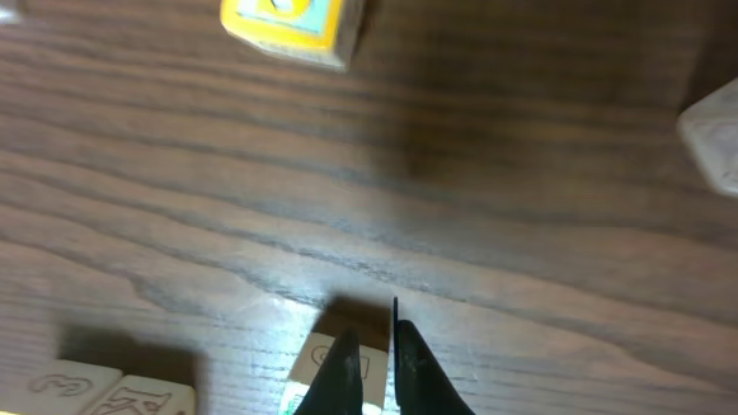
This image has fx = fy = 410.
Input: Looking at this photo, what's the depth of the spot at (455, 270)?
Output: 141 mm
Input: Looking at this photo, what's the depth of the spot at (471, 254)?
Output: 139 mm
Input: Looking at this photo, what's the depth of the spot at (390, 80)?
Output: 132 mm
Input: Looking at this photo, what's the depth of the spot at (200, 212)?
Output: 147 mm
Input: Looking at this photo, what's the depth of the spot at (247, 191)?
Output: 143 mm
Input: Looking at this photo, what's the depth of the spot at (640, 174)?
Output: 130 mm
